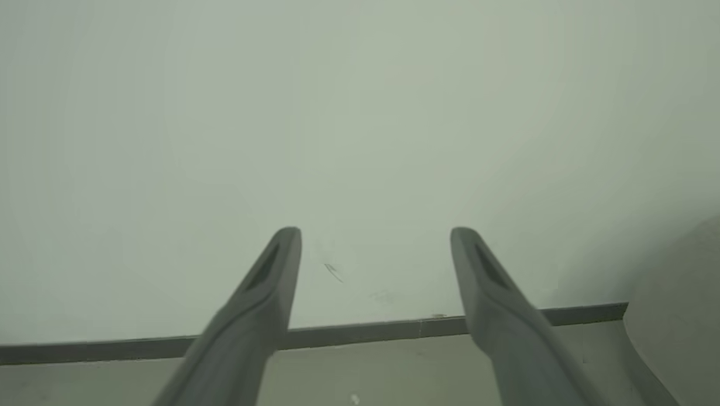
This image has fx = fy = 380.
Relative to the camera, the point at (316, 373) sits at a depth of 608 millimeters.
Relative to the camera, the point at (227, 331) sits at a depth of 76 millimeters.
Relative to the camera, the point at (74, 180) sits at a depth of 482 millimeters.
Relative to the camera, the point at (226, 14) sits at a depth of 395 millimeters.
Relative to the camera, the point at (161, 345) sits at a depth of 633 millimeters.
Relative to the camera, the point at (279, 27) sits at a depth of 405 millimeters.
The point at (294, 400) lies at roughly 570 millimeters from the camera.
